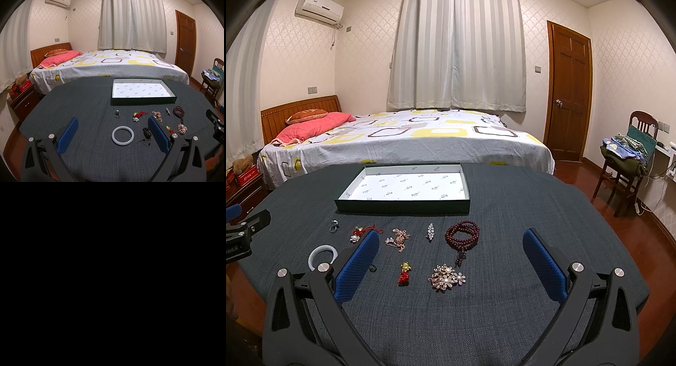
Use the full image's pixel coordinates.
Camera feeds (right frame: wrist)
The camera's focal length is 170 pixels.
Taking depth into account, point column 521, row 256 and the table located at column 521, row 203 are 18 cm apart.
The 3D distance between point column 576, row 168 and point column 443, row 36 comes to 244 cm.
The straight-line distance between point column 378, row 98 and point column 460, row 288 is 232 cm.
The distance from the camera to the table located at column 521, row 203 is 41 cm.
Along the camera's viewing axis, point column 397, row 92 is 183 cm out.
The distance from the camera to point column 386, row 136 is 79 cm.
